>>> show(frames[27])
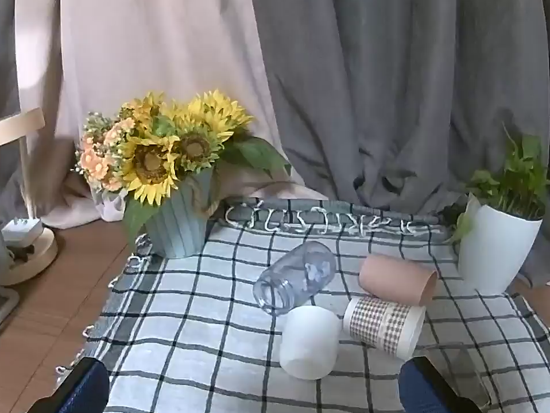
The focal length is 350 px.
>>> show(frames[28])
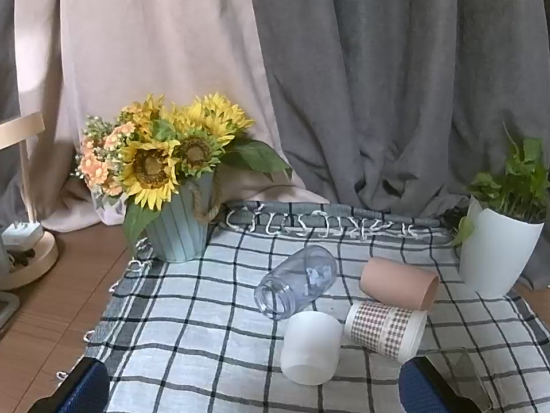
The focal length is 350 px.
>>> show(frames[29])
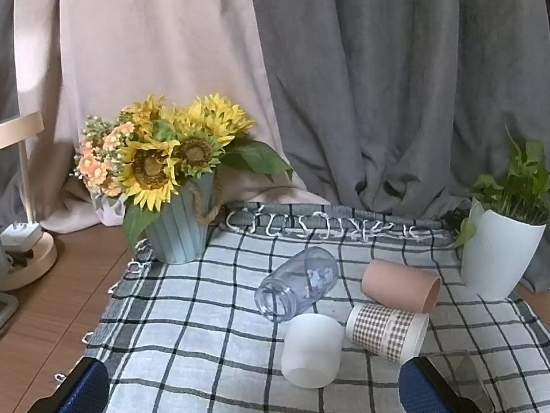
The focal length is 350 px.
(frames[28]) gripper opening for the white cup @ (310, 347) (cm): 6.4
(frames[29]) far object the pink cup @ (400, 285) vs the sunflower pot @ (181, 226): sunflower pot
